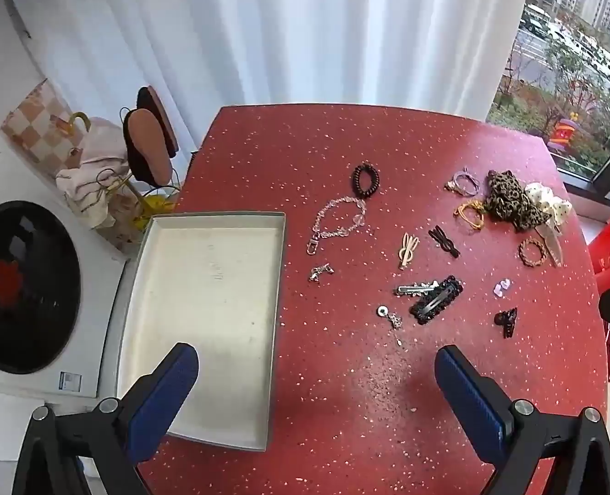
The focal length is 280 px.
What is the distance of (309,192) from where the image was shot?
42.1cm

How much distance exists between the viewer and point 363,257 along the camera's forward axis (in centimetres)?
36.4

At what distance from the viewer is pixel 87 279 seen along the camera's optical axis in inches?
30.16

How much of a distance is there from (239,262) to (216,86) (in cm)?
52.1

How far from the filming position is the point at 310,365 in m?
0.308

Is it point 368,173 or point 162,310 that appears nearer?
point 162,310

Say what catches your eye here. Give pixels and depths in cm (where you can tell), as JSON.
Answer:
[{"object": "red desk", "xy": [357, 409], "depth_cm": 27.9}, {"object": "small earring", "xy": [389, 315], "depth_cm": 32.5}, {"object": "clear bead chain", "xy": [338, 223]}, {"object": "tray", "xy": [160, 263], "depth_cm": 38.2}]

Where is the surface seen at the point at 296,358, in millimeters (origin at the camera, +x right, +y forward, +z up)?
(-11, 313, -129)

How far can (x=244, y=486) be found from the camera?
0.791 feet

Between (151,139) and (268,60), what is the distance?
1.082 feet

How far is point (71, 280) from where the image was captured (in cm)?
68.3

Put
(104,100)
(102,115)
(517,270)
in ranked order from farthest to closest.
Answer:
(102,115), (104,100), (517,270)

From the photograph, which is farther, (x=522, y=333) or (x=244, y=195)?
(x=244, y=195)

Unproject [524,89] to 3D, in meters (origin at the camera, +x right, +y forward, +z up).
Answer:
(2.805, 2.406, 2.121)

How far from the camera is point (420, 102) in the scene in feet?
1.867

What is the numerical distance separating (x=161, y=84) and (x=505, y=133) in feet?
2.773

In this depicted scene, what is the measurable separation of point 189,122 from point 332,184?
1.772 ft

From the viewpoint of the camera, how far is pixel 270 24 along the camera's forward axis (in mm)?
434
